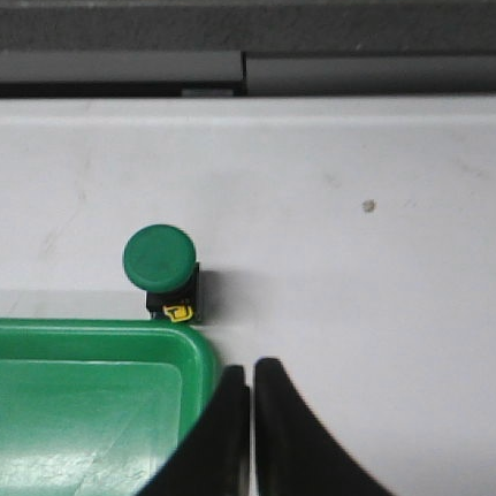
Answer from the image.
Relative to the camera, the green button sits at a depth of 29.2 cm.
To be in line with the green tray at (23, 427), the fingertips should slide 13.4 cm to the left.
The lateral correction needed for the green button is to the left.
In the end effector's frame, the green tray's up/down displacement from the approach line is 14.3 cm down.
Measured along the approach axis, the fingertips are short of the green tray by 17.7 cm.
